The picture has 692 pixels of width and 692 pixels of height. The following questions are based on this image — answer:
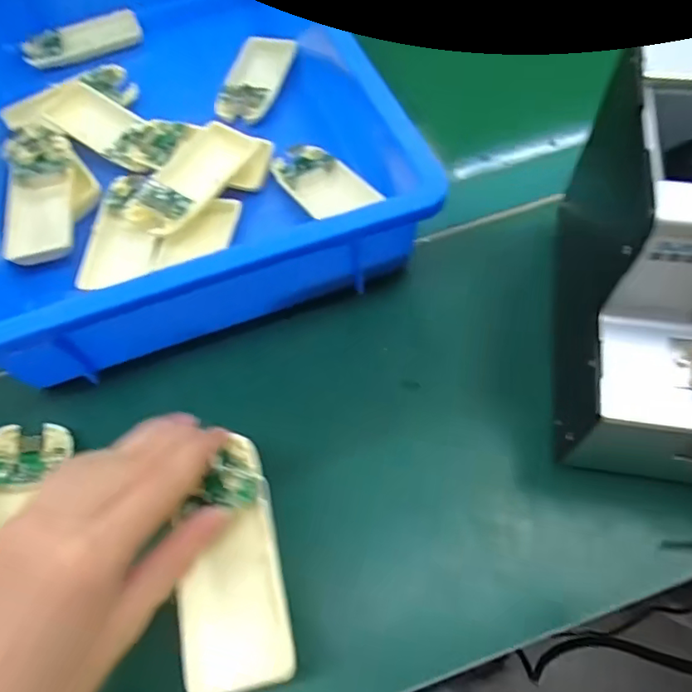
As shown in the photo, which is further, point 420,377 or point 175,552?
point 420,377

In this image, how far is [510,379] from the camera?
33.8 centimetres

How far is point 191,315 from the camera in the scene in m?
0.34

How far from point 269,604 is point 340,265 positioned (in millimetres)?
194

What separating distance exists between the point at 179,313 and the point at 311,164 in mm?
157

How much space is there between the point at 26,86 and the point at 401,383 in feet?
1.51

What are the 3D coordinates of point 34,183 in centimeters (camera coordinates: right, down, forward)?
(-23.3, -12.1, 42.3)

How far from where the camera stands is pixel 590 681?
90.1 centimetres

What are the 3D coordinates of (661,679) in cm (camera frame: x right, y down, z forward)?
(48.8, 51.7, 87.6)

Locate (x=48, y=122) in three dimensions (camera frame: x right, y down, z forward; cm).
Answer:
(-23.6, -17.8, 44.9)

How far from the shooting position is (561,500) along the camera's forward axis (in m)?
0.31

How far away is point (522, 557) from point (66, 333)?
0.899 feet

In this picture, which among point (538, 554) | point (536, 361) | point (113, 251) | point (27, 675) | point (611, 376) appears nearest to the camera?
point (27, 675)

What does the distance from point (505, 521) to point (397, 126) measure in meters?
0.24

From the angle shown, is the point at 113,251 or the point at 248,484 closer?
the point at 248,484

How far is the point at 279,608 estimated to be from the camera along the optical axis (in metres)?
0.23

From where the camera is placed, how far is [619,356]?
261mm

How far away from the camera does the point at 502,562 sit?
1.015 ft

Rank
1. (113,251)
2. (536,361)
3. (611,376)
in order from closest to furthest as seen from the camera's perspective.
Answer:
(611,376)
(536,361)
(113,251)

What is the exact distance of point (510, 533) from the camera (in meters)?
0.31

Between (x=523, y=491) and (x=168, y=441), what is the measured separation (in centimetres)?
19.3

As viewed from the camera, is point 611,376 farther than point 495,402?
No

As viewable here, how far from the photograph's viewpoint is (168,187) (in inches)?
15.62
